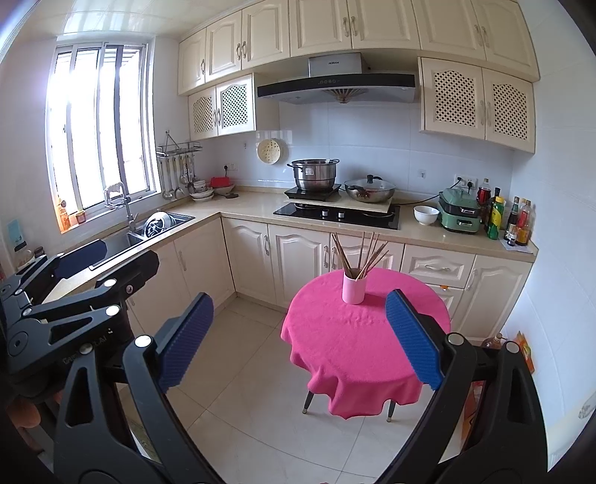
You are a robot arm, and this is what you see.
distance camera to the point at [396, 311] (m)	0.10
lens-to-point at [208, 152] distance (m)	1.97
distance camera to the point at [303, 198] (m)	1.37
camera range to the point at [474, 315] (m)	0.99
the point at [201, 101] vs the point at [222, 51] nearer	point at [222, 51]
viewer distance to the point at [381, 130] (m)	1.40
